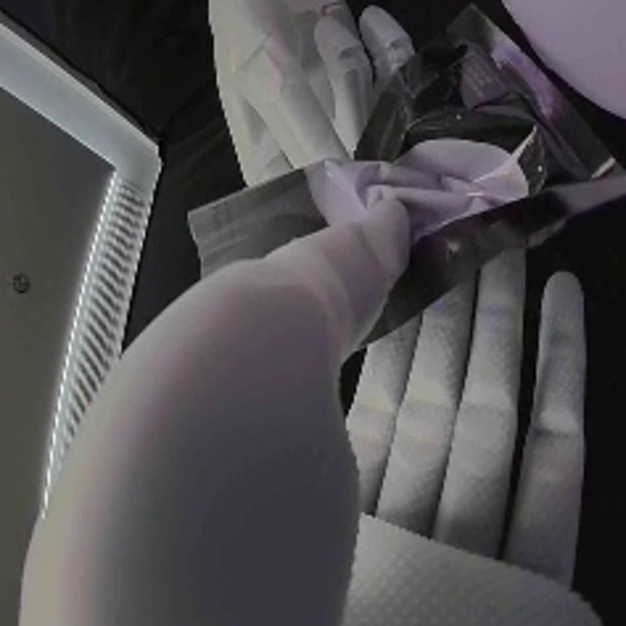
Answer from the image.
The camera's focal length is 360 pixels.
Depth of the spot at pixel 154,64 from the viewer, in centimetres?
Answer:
about 126.8 centimetres
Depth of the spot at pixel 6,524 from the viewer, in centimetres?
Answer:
about 78.3 centimetres
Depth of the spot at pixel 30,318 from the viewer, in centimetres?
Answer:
about 100.3 centimetres
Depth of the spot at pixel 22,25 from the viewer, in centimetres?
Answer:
about 102.5 centimetres
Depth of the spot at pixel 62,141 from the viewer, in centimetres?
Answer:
about 118.5 centimetres
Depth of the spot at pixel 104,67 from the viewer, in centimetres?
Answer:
about 126.0 centimetres
